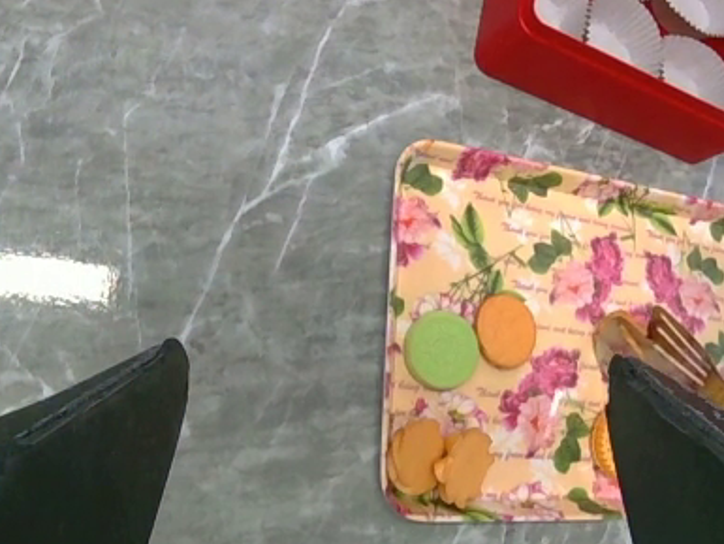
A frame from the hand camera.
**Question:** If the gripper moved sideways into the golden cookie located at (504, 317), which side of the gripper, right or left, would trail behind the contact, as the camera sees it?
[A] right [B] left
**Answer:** B

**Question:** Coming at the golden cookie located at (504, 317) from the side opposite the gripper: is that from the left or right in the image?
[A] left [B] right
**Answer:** B

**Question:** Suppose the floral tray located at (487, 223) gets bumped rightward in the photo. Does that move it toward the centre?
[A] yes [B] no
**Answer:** B

